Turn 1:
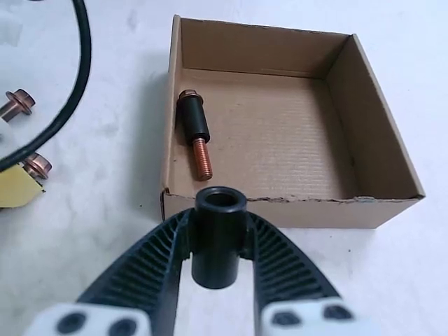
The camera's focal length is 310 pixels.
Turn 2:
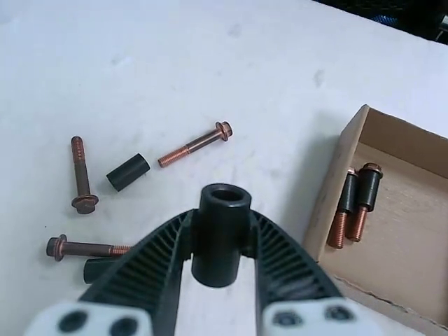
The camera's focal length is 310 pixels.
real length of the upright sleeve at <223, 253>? 4.4 centimeters
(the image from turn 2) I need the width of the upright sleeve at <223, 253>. 2.3 centimeters
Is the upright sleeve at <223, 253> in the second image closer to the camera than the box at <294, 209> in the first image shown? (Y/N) Y
